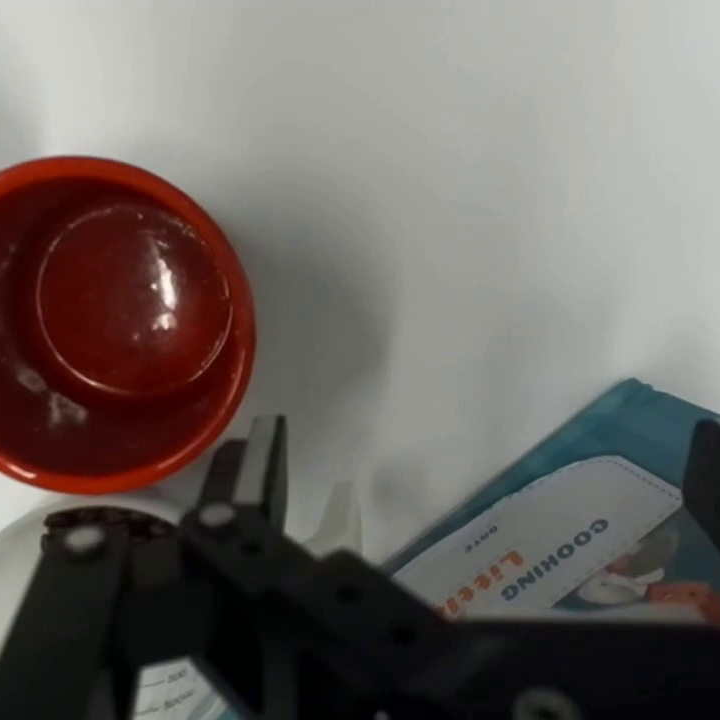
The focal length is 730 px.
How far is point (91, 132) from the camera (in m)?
0.277
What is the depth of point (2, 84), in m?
0.271
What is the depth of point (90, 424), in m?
0.258
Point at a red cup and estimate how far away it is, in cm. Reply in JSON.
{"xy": [80, 321], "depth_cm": 27.5}
